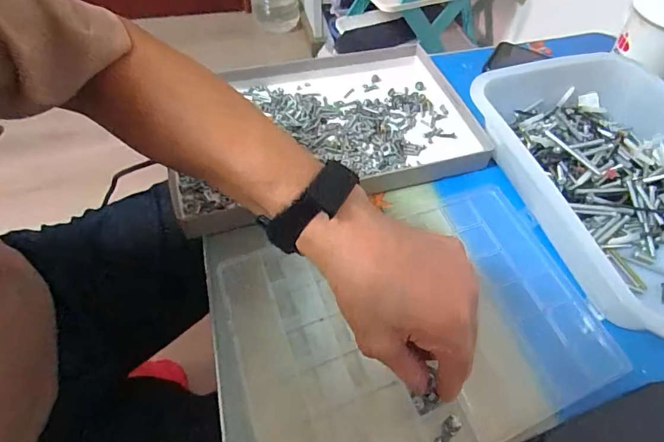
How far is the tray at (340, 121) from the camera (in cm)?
44.4
